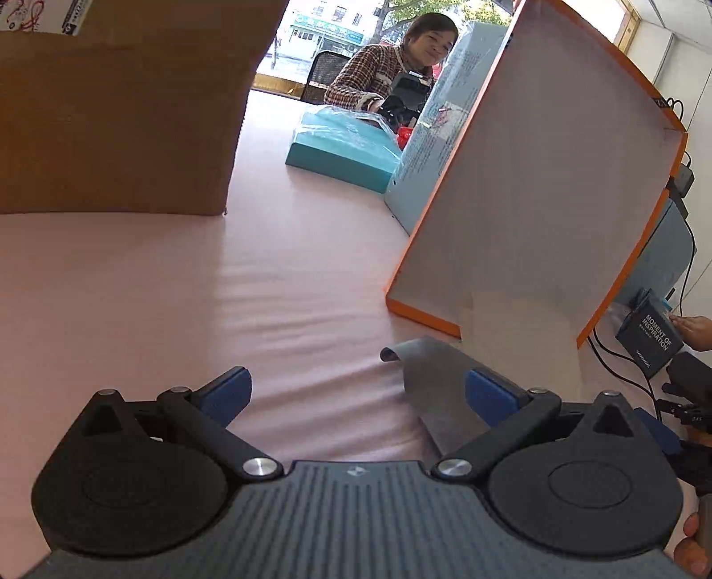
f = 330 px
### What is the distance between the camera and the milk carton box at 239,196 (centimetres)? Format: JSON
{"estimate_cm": null}

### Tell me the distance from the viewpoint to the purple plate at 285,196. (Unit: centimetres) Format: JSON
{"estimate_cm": null}

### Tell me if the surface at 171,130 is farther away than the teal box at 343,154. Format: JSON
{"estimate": false}

